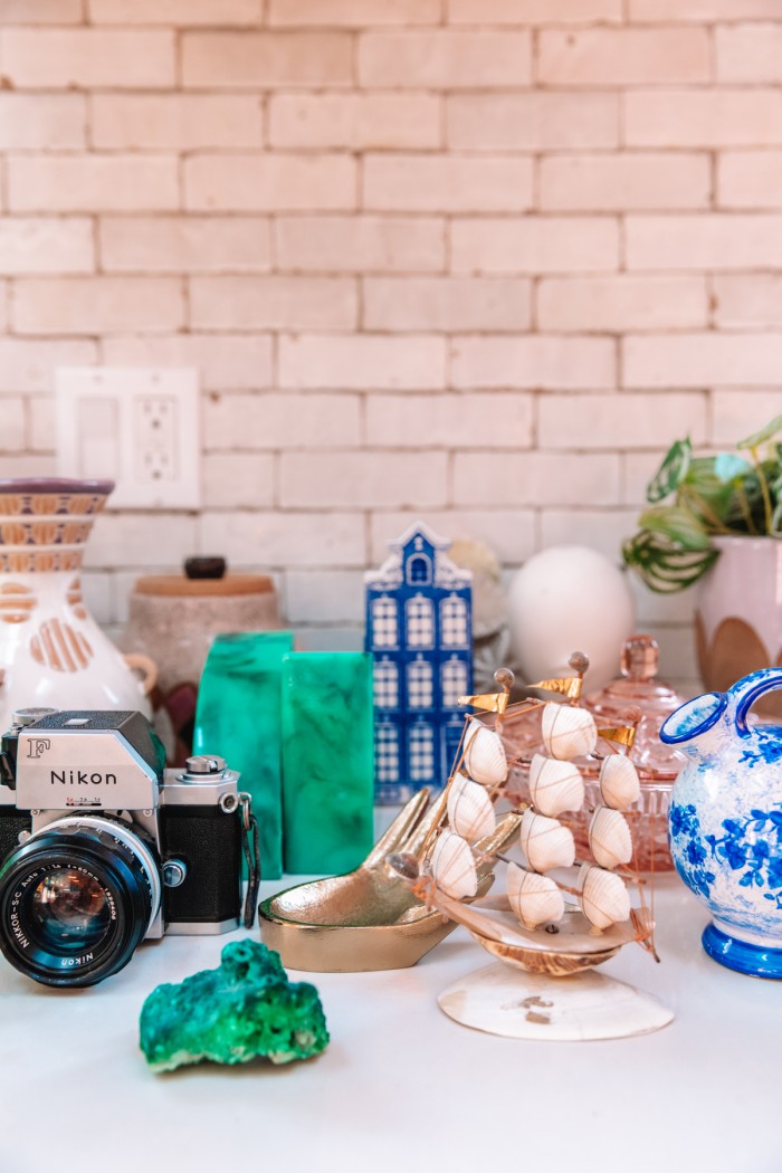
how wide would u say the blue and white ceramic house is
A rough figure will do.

0.06 m.

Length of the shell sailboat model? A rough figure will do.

0.17 m.

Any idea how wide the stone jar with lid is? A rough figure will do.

0.11 m.

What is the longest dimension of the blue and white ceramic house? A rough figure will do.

0.17 m.

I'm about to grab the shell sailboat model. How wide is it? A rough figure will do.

0.10 m.

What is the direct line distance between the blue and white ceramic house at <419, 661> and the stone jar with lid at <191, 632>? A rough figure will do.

0.14 m.

